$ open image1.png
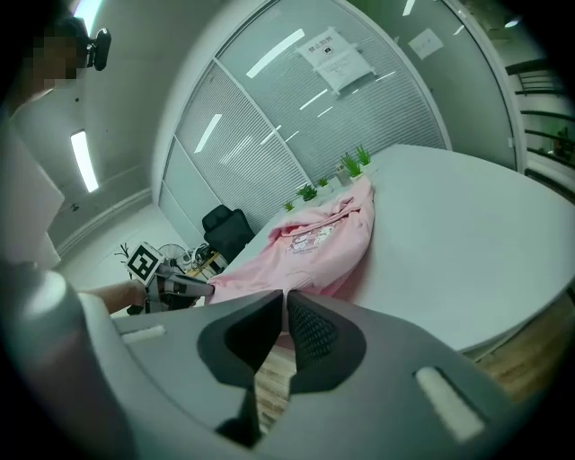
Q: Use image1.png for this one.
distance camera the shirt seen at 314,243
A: About 34.2 cm.
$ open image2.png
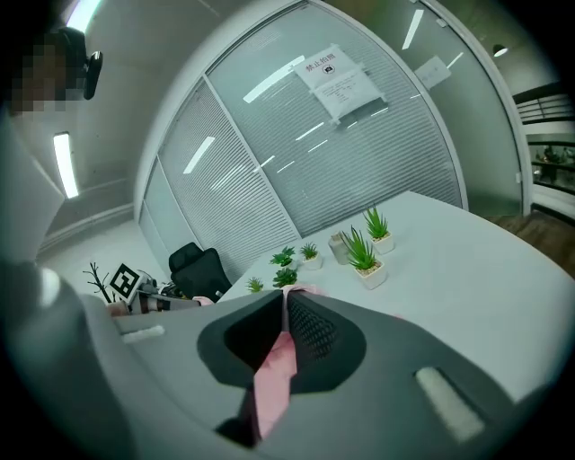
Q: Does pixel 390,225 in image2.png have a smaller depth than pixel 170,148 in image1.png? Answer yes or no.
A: Yes.
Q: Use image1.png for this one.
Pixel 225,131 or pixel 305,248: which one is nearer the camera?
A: Pixel 305,248.
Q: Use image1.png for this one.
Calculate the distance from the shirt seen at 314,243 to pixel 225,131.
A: About 139.4 cm.
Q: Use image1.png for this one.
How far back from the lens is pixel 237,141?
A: About 112.5 cm.
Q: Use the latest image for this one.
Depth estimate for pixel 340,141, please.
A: About 65.1 cm.
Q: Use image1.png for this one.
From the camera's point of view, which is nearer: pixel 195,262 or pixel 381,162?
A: Pixel 381,162.
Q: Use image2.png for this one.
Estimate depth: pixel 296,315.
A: About 8.9 cm.
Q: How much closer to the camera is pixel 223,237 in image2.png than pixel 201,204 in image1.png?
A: 63.7 cm.
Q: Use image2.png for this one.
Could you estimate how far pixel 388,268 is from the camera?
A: About 25.9 cm.
